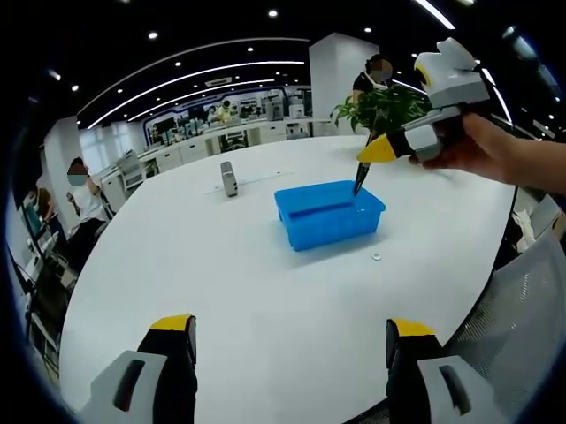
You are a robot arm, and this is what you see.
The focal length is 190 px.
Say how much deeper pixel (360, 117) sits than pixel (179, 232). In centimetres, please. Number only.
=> 23.8
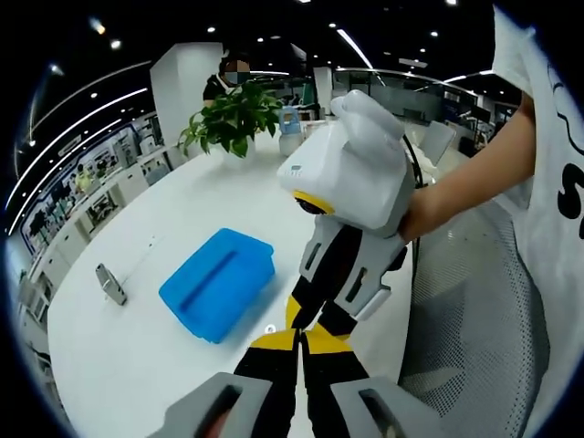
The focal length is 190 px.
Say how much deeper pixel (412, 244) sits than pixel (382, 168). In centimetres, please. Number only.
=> 23.3
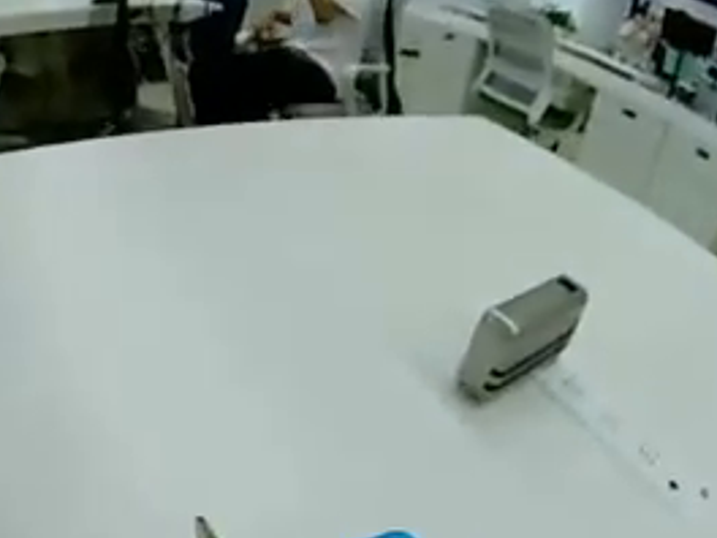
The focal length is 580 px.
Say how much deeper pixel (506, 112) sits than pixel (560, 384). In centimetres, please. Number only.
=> 218.3
